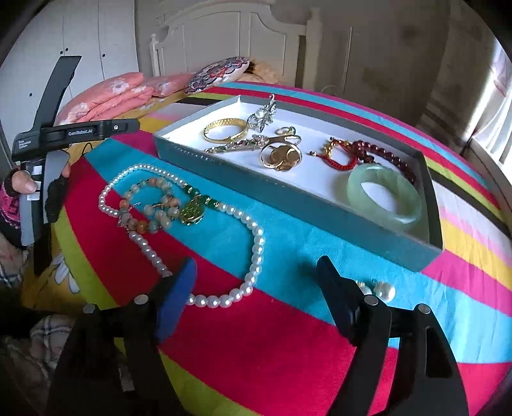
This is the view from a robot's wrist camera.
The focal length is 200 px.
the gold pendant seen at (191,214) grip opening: 0.022 metres
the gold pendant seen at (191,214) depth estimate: 0.147 metres
